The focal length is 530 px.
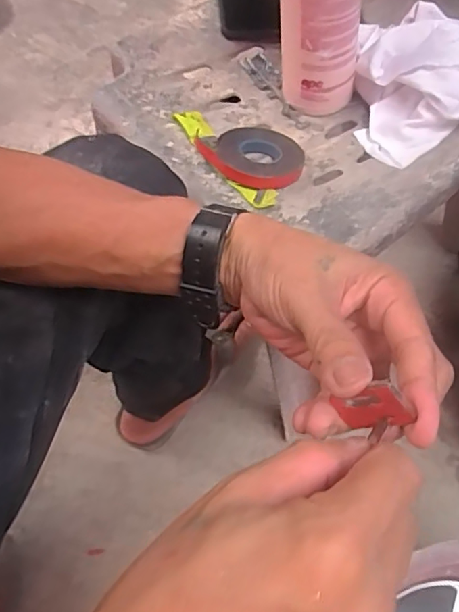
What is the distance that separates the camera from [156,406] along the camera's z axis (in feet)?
2.199

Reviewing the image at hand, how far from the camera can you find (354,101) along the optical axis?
21.96 inches

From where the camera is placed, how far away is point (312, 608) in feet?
0.519

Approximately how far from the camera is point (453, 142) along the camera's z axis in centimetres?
48.8

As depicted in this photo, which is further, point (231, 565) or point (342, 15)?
point (342, 15)

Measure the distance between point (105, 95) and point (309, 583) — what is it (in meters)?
0.511

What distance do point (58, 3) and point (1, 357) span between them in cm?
113.5

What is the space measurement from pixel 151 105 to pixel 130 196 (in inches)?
9.62

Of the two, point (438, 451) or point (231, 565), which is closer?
point (231, 565)

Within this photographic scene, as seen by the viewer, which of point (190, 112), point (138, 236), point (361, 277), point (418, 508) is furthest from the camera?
point (418, 508)

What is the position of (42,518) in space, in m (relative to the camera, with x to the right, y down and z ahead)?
(-0.225, 0.264, 0.766)

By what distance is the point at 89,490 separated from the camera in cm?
77.7

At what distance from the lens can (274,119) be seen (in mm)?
557

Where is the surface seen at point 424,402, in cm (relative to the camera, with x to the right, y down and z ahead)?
(8.3, 4.0, 21.8)

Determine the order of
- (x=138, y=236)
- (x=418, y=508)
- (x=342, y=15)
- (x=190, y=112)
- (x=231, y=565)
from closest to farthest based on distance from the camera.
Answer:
(x=231, y=565)
(x=138, y=236)
(x=342, y=15)
(x=190, y=112)
(x=418, y=508)

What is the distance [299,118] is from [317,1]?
0.449 ft

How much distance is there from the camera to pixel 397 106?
0.512 metres

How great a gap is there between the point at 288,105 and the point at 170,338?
0.281 meters

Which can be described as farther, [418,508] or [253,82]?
[418,508]

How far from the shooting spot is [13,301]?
401 millimetres

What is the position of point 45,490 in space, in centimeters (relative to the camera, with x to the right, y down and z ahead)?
(-22.7, 23.5, 78.3)

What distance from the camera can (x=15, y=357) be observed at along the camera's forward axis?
0.420m

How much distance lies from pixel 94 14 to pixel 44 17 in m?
0.107
